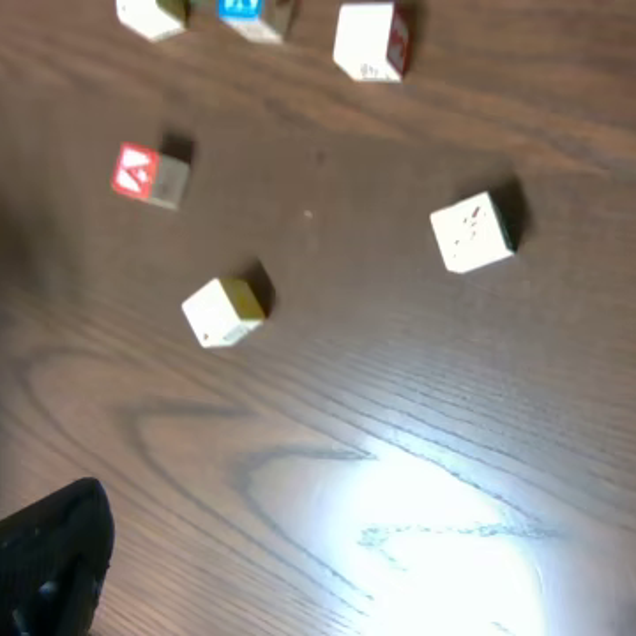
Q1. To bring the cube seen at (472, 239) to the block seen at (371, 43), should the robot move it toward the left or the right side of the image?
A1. left

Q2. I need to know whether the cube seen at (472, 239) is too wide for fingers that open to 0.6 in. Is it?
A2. yes

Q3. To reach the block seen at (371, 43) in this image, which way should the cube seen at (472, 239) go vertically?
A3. up

